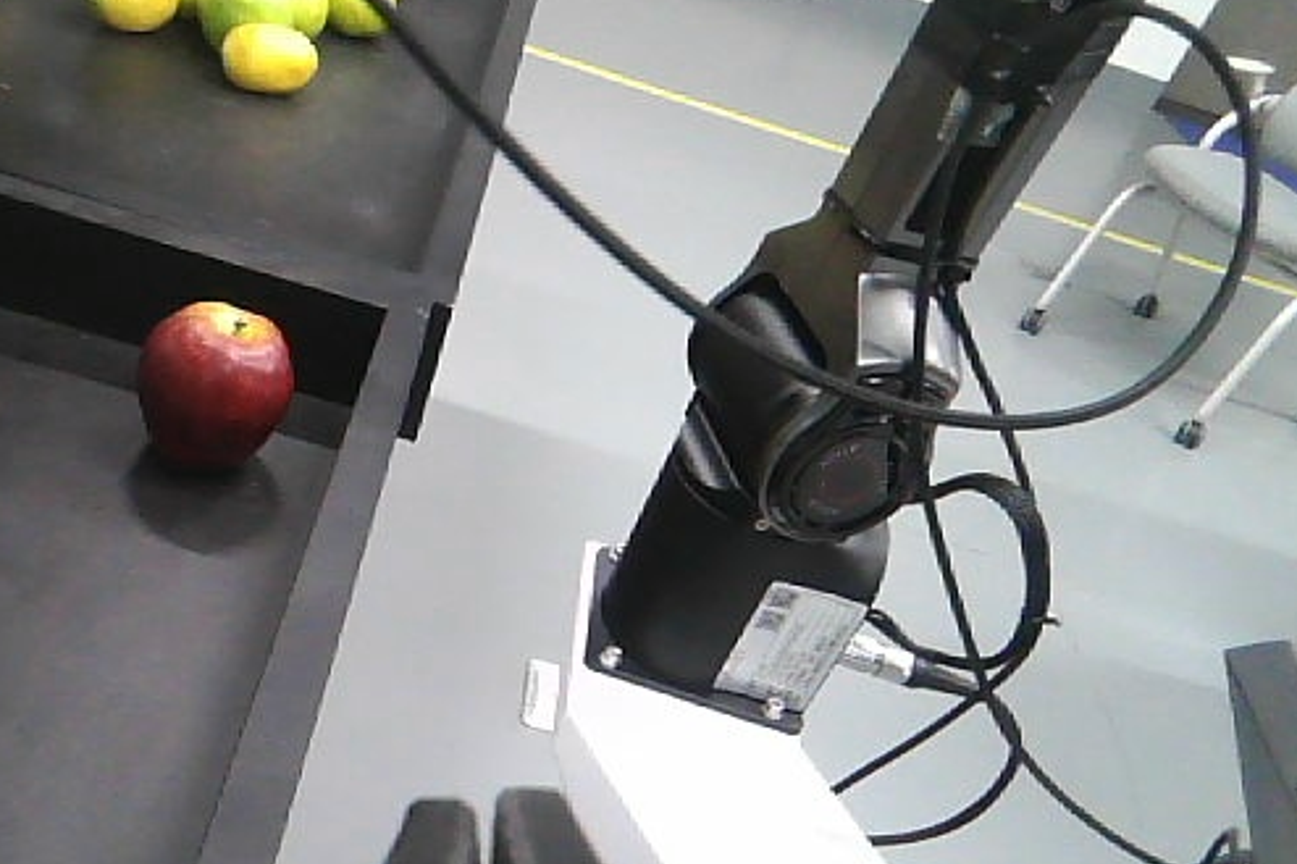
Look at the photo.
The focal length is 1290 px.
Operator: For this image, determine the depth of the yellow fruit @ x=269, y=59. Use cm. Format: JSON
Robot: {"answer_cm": 105.6}
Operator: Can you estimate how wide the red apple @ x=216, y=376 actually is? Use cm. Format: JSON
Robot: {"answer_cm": 7.7}
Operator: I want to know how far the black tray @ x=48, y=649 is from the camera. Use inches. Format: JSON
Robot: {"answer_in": 22.2}
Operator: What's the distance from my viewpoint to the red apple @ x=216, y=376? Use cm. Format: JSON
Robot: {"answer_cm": 63.5}
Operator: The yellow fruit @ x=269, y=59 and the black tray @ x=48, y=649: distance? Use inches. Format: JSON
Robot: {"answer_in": 26.2}
